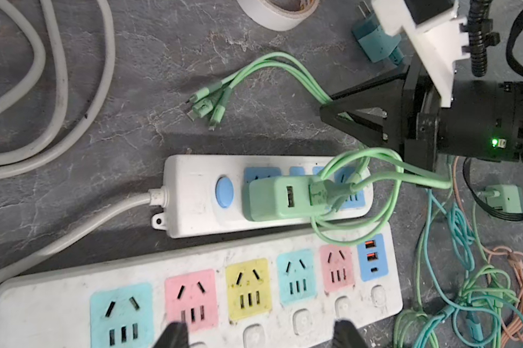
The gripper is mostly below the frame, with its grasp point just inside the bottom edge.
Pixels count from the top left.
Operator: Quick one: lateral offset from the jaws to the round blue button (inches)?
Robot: 0.9 to the left
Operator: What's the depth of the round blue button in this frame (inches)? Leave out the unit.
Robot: 9.9
